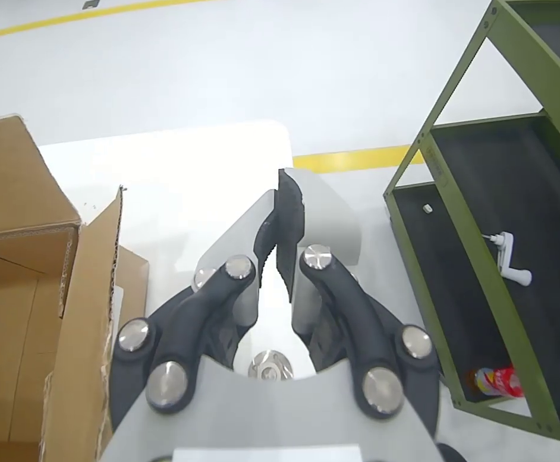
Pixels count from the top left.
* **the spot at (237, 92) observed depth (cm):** 137.0
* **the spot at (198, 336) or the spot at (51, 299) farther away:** spot at (51, 299)
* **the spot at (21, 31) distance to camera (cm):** 167.8
